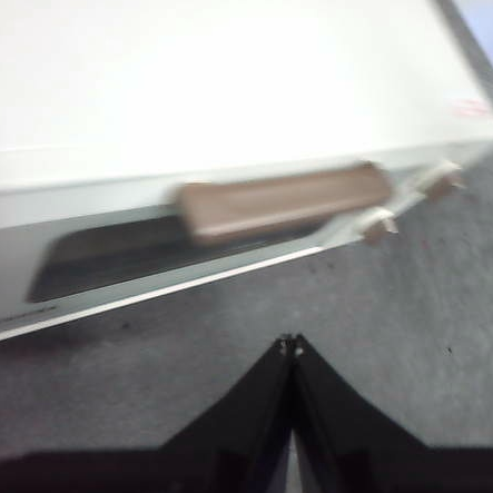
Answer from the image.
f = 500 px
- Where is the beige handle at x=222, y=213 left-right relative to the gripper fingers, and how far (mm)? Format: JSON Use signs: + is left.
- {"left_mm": 30}
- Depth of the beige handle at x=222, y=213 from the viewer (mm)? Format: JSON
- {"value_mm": 209}
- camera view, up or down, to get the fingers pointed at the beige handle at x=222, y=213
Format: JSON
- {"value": "up"}
